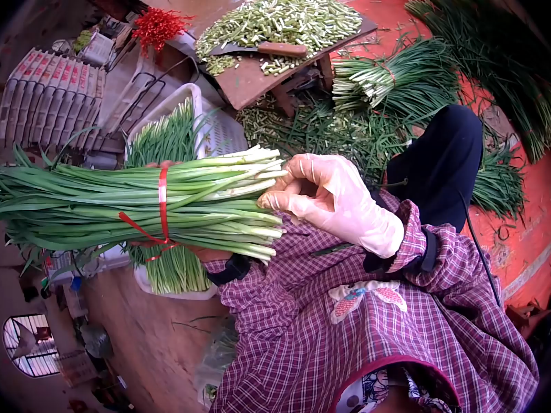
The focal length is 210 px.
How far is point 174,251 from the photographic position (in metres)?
0.548

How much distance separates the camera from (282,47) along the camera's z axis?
364 millimetres

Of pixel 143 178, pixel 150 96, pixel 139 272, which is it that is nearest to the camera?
pixel 143 178

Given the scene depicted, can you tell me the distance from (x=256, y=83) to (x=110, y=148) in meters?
1.548

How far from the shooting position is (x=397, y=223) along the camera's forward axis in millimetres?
198

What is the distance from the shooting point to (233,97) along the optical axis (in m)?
0.438

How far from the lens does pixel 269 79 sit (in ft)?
1.351

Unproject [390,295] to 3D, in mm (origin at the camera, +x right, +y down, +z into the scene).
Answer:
(141, 108, 213)

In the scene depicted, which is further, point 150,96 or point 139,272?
point 150,96

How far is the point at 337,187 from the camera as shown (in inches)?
7.32

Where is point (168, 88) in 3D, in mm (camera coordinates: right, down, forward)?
(-542, -603, 853)

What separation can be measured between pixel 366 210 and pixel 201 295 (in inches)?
20.30

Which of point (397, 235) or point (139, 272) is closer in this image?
point (397, 235)

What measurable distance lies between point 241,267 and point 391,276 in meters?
0.248

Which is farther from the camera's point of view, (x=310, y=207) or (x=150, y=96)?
(x=150, y=96)

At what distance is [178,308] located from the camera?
3.559ft

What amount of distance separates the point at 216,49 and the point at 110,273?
2.253 meters

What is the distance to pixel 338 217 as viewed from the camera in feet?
0.628

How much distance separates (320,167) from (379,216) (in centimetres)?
7.9

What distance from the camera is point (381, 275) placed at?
0.306 meters

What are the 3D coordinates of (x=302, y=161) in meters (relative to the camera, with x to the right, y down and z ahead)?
(0.026, -0.044, 0.205)

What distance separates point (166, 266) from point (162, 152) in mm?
357

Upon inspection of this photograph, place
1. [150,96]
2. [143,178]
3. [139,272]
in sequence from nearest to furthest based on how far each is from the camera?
[143,178] < [139,272] < [150,96]
